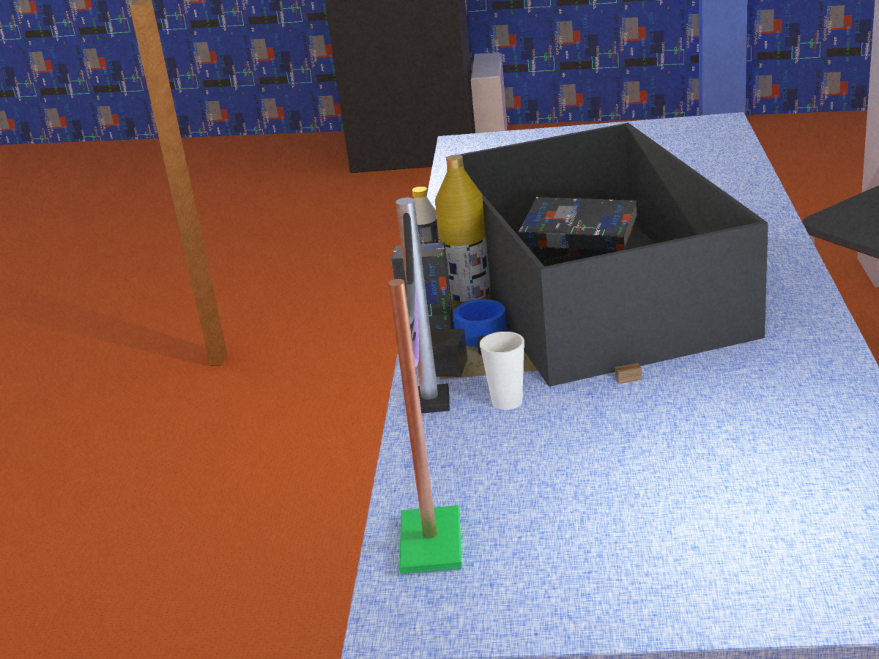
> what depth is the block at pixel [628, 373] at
The z-distance from the camera to the block at pixel [628, 373] is 6.5ft.
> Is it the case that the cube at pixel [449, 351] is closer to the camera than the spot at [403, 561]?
no
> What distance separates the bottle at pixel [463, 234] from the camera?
The distance between the lens and the bottle at pixel [463, 234] is 7.1ft.
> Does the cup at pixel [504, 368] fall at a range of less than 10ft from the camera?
yes
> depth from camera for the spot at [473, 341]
Seen from the camera, the spot at [473, 341] lies at a depth of 7.1ft.
